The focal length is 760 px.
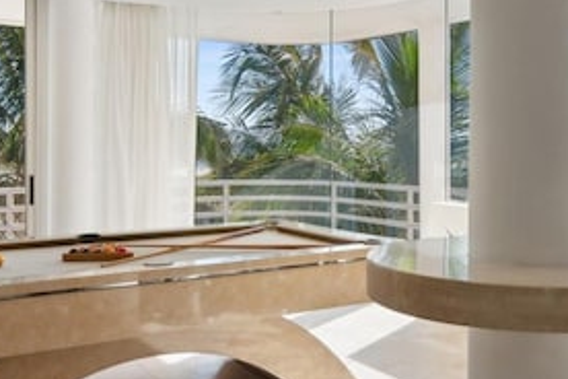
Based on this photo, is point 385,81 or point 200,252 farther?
point 385,81

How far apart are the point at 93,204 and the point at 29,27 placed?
4.95 ft

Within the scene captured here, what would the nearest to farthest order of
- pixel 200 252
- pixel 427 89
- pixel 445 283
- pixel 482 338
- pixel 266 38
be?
pixel 445 283, pixel 482 338, pixel 200 252, pixel 427 89, pixel 266 38

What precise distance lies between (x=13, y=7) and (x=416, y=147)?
3.76 m

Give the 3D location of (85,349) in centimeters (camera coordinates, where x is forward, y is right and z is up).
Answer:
(341, -82, -67)

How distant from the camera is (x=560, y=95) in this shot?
1.56 metres

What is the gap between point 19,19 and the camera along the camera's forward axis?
7.02 metres

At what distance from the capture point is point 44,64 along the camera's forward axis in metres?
6.34

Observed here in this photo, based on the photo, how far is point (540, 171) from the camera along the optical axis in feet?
5.19

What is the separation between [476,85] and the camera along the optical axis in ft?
5.47

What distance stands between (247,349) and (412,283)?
95.2 inches

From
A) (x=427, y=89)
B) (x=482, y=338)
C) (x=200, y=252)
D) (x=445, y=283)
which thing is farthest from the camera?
(x=427, y=89)

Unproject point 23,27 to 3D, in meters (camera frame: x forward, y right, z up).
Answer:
(6.76, -2.20, 1.39)

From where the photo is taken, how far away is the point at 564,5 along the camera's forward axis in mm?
1539

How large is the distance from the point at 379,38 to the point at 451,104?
1.25m

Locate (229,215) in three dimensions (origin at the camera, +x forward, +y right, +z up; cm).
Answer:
(802, -54, -25)

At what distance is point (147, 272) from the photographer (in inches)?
126

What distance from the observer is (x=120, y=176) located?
21.8ft

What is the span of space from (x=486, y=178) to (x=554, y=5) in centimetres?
40

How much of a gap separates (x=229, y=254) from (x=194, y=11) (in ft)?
12.2

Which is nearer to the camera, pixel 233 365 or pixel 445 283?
pixel 445 283

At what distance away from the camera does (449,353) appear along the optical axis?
15.4 feet
